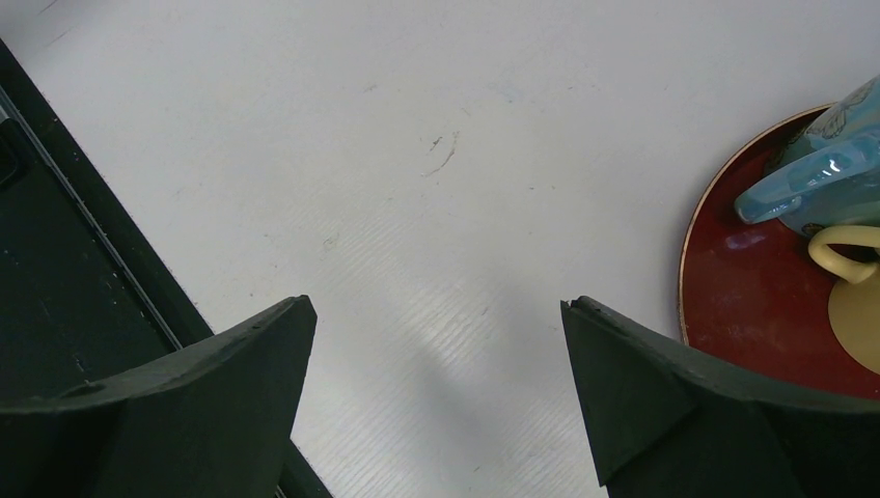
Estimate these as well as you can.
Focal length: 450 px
[request] To centre the red plate at (752, 284) in the shot, which way should the camera pan, left or right?
[reply] right
[request] Of the two upright gridlines in a rule-of-thirds overlay, which one, left or right, is closer to the red plate at (752, 284)?
[reply] right
